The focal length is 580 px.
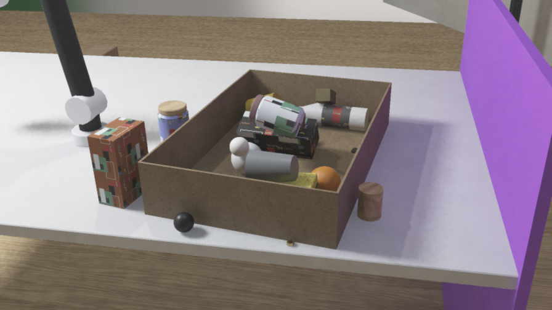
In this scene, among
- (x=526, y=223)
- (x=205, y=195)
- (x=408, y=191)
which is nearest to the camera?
(x=526, y=223)

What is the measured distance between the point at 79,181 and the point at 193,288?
851 mm

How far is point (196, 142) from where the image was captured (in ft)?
4.44

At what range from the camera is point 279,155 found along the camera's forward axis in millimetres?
1118

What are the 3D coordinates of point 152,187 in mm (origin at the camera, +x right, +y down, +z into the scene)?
(-244, 64, 1137)

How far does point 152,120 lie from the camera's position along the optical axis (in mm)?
1615

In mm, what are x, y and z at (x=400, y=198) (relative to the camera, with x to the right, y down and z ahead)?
(262, 92, 1215)

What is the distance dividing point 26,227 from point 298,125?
599 millimetres

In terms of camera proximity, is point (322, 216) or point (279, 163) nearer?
point (322, 216)

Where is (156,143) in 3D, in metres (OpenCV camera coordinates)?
(-0.307, -0.029, 1.477)

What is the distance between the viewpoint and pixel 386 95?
1.44 m

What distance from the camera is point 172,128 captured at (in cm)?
134.0

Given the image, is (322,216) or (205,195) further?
(205,195)

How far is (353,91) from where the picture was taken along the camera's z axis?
60.99 inches

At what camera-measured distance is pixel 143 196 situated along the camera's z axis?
3.789 ft

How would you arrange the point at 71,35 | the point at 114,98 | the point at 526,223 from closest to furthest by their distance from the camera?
1. the point at 526,223
2. the point at 71,35
3. the point at 114,98

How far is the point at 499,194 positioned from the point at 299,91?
0.63 m

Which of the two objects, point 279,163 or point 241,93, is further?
point 241,93

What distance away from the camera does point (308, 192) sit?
102.1cm

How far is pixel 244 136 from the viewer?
4.554 ft

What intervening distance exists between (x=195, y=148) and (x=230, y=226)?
0.981 ft

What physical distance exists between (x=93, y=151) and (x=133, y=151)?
0.263 feet

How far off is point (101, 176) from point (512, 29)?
890mm
